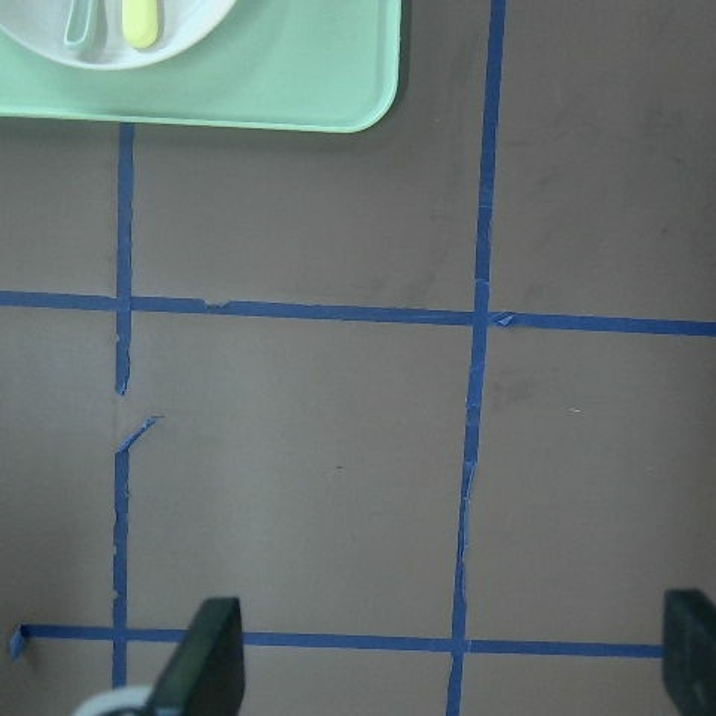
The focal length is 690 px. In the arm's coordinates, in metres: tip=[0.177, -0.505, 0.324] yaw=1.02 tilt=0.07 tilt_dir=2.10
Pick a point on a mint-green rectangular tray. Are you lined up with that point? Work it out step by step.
Mint-green rectangular tray: at (309, 66)
Going straight down, the gripper lands at: (403, 424)
Error right in the image ≈ -0.056 m
Error up in the image ≈ 0.240 m
Image right, in the arm's axes = (cos(yaw), sin(yaw)) = (cos(1.02), sin(1.02)) = (0.523, 0.852)
Image up, in the arm's axes = (-sin(yaw), cos(yaw)) = (-0.852, 0.523)
Move = error right · image right + error up · image up = -0.056 · (0.523, 0.852) + 0.240 · (-0.852, 0.523) = (-0.234, 0.078) m
New position = tip + move = (0.177, -0.505) + (-0.234, 0.078) = (-0.057, -0.427) m
Length of the move = √((-0.234)² + 0.078²) = 0.247 m
Lined up (within 0.02 m)? 0.247 ≥ 0.02, so no
